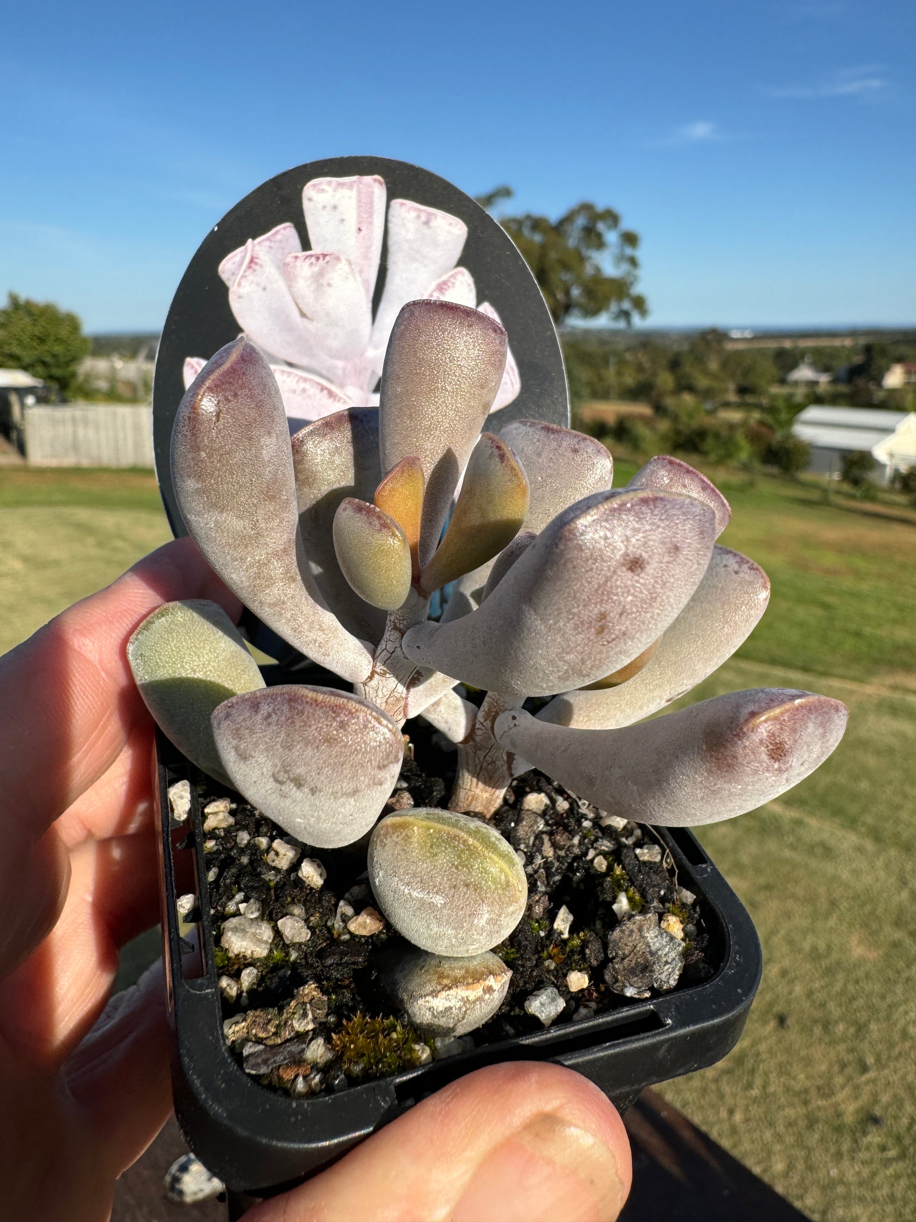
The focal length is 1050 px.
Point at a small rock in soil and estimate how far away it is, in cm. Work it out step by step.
Location: (642, 957)
Endpoints: (627, 995), (657, 915)
Size in pixels = sqrt((657 - 627)^2 + (995 - 915)^2) = 85 px
Real size ≈ 1.1 cm
Depth = focal length * real size / size in pixels = 1050 * 1.1 / 85 = 13.6 cm
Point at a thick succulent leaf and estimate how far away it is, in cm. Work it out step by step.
Location: (687, 754)
Endpoints: (508, 749), (838, 742)
Size in pixels = sqrt((838 - 508)^2 + (749 - 742)^2) = 330 px
Real size ≈ 3.5 cm
Depth = focal length * real size / size in pixels = 1050 * 3.5 / 330 = 11.1 cm
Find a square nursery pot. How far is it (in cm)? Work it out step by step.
Location: (352, 1115)
Endpoints: (176, 1041), (748, 1007)
Size in pixels = sqrt((748 - 176)^2 + (1041 - 1007)^2) = 573 px
Real size ≈ 6.8 cm
Depth = focal length * real size / size in pixels = 1050 * 6.8 / 573 = 12.5 cm
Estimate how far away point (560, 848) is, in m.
0.158
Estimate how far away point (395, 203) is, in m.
0.189
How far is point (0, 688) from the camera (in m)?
0.168
